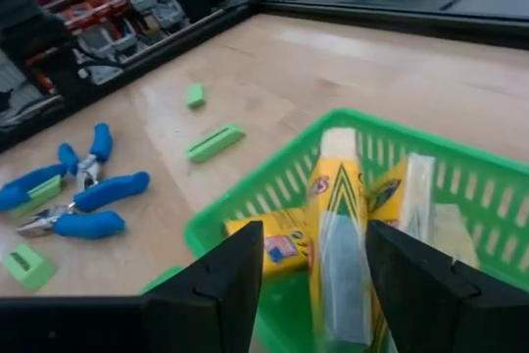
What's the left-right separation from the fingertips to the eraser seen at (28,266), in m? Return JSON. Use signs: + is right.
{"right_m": -0.214}
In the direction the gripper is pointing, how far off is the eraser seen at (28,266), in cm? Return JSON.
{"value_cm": 11.5}
